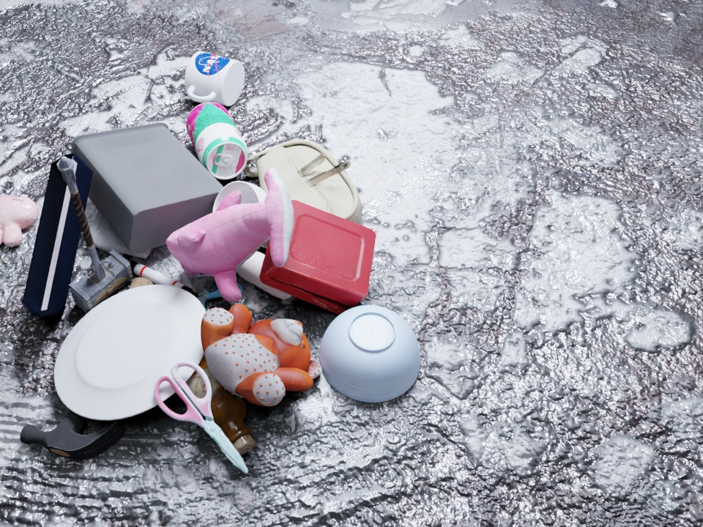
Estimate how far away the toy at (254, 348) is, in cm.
94.2
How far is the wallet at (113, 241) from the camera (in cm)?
116.9
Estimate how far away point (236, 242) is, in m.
0.943
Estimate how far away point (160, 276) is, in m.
1.095
